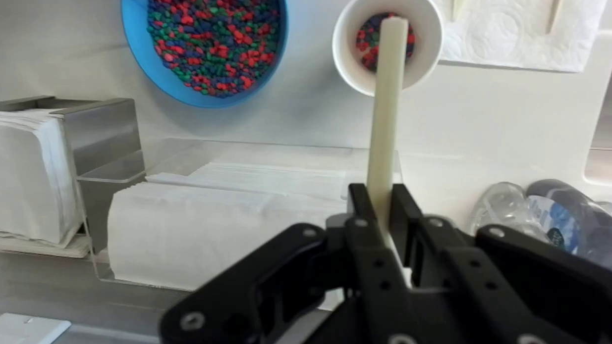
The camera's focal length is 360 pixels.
Report the depth difference of the spot at pixel (198, 221) with respect to the white spoon at (385, 110). [cm] No need to be exact. Return JSON.

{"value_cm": 15}

Which is farther from the spot the photo was taken from, the spot at pixel (226, 52) or the spot at pixel (59, 101)? Return JSON.

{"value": "spot at pixel (59, 101)"}

For the spot at pixel (257, 226) and the spot at pixel (416, 155), which is farther from the camera? Return JSON.

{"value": "spot at pixel (416, 155)"}

From the camera, how far is the spot at pixel (588, 156), in cm? No need to be exact. Return JSON.

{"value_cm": 40}

How far into the scene is the spot at pixel (551, 233), counting from the camera, in cm? No need to be exact. Return JSON.

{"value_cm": 36}

How far apart are the spot at pixel (257, 226) and the white spoon at (385, 110) in real space, point to point, in cm? No need to be exact. Return JSON.

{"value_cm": 17}

The spot at pixel (416, 155) to the spot at pixel (226, 52), how far, in cm? No need to be exact. Return JSON.

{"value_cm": 25}

